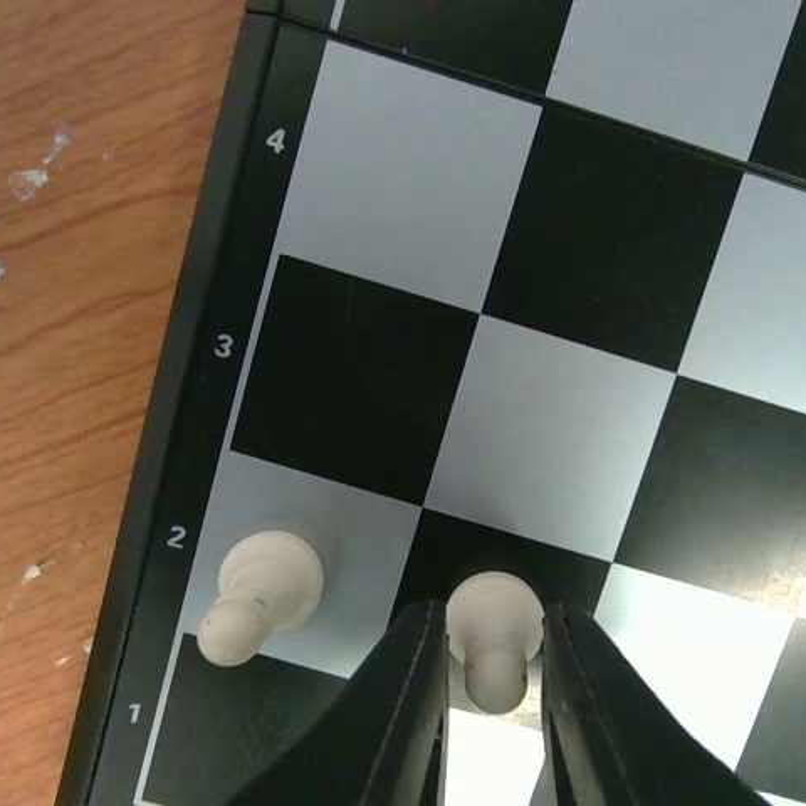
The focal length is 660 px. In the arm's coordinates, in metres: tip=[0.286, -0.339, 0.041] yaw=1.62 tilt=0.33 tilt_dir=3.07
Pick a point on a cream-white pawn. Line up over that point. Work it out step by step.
Cream-white pawn: at (274, 571)
Where the gripper would land: (495, 645)
Gap right in the image ~ -0.033 m
Gap up in the image ~ 0.010 m
Image right, in the arm's axes = (cos(yaw), sin(yaw)) = (cos(1.62), sin(1.62)) = (-0.049, 0.999)
Image up, in the arm's axes = (-sin(yaw), cos(yaw)) = (-0.999, -0.049)
Move = gap right * image right + gap up * image up = -0.033 * (-0.049, 0.999) + 0.010 * (-0.999, -0.049) = (-0.008, -0.033) m
Goal = tip + move = (0.286, -0.339) + (-0.008, -0.033) = (0.278, -0.372) m
Length of the move = sqrt((-0.008)**2 + (-0.033)**2) = 0.034 m
Lined up already (within 0.02 m)? 0.034 >= 0.02, so no
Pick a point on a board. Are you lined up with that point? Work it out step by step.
Board: at (623, 306)
Where the gripper would land: (495, 645)
Gap right in the image ~ 0.020 m
Gap up in the image ~ 0.048 m
Image right, in the arm's axes = (cos(yaw), sin(yaw)) = (cos(1.62), sin(1.62)) = (-0.049, 0.999)
Image up, in the arm's axes = (-sin(yaw), cos(yaw)) = (-0.999, -0.049)
Move = gap right * image right + gap up * image up = 0.020 * (-0.049, 0.999) + 0.048 * (-0.999, -0.049) = (-0.049, 0.018) m
Goal = tip + move = (0.286, -0.339) + (-0.049, 0.018) = (0.237, -0.321) m
Length of the move = sqrt((-0.049)**2 + 0.018**2) = 0.052 m
Lined up (within 0.02 m)? 0.052 >= 0.02, so no
